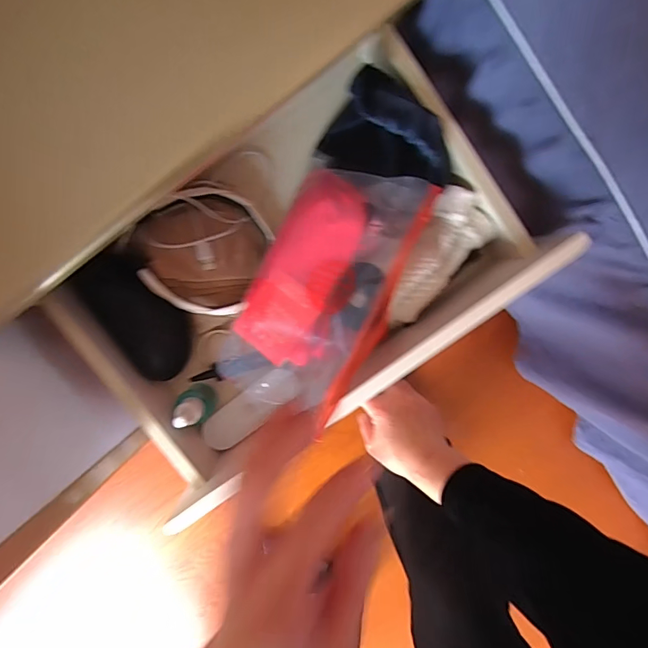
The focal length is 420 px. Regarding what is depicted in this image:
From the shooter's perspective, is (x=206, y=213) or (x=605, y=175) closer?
(x=605, y=175)

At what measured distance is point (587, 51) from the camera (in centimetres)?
32.0

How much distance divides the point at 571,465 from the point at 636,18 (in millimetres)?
801

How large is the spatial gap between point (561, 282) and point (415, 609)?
0.442 meters

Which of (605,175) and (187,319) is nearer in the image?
(605,175)

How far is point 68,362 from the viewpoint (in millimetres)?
494

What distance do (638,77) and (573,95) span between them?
4.1 cm

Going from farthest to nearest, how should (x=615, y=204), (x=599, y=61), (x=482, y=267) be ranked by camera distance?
(x=482, y=267), (x=615, y=204), (x=599, y=61)

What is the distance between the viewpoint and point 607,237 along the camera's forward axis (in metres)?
0.391

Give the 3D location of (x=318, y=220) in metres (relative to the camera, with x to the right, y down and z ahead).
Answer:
(-0.005, -0.105, 0.426)

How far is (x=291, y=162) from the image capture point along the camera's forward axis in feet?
1.620

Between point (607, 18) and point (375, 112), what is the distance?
0.184 m

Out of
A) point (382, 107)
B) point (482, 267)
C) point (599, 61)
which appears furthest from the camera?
point (482, 267)

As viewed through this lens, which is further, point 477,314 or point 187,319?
point 187,319

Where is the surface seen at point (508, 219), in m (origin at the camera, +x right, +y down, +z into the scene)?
(0.187, -0.107, 0.429)

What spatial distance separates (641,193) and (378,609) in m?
1.074

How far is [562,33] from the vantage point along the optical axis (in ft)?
1.061

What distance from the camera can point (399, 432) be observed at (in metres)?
0.421

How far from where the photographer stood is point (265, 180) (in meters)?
0.495

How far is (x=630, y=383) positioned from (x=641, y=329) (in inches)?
4.49

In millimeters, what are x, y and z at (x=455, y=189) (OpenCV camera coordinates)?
(134, -138, 432)

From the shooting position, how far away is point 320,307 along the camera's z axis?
43.6cm

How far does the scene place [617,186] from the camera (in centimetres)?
34.7
